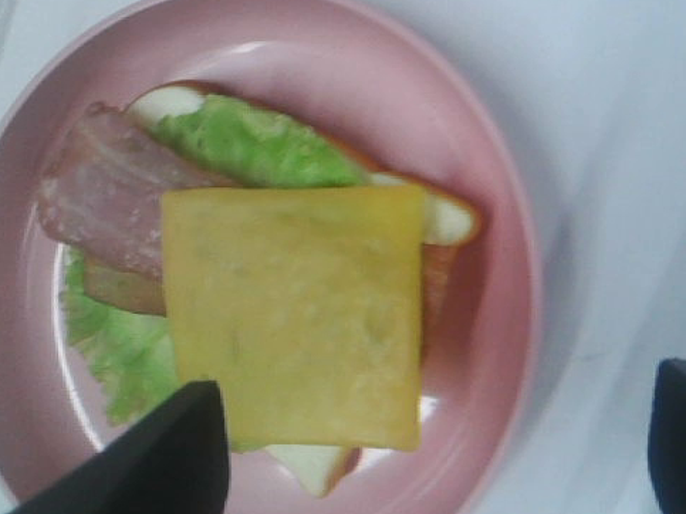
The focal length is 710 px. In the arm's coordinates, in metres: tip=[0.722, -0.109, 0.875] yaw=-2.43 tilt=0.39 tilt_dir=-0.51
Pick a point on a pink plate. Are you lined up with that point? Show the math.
Pink plate: at (300, 48)
Going straight down, the gripper lands at: (466, 329)
Gap right in the picture ≈ -0.058 m
Gap up in the picture ≈ 0.095 m
Picture right, in the arm's axes = (cos(yaw), sin(yaw)) = (cos(-2.43), sin(-2.43)) = (-0.757, -0.653)
Picture up, in the arm's axes = (-sin(yaw), cos(yaw)) = (0.653, -0.757)
Move = gap right × picture right + gap up × picture up = -0.058 × (-0.757, -0.653) + 0.095 × (0.653, -0.757) = (0.106, -0.034) m
New position = tip + move = (0.722, -0.109) + (0.106, -0.034) = (0.828, -0.143) m
Length of the move = √(0.106² + (-0.034)²) = 0.111 m
Lined up (within 0.02 m)? 0.111 ≥ 0.02, so no
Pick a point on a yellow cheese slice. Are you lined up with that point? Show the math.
Yellow cheese slice: at (293, 284)
Going straight down, the gripper lands at: (466, 329)
Gap right in the picture ≈ -0.052 m
Gap up in the picture ≈ 0.016 m
Picture right, in the arm's axes = (cos(yaw), sin(yaw)) = (cos(-2.43), sin(-2.43)) = (-0.757, -0.653)
Picture up, in the arm's axes = (-sin(yaw), cos(yaw)) = (0.653, -0.757)
Move = gap right × picture right + gap up × picture up = -0.052 × (-0.757, -0.653) + 0.016 × (0.653, -0.757) = (0.050, 0.022) m
New position = tip + move = (0.722, -0.109) + (0.050, 0.022) = (0.772, -0.087) m
Length of the move = √(0.050² + 0.022²) = 0.055 m
Lined up (within 0.02 m)? 0.055 ≥ 0.02, so no
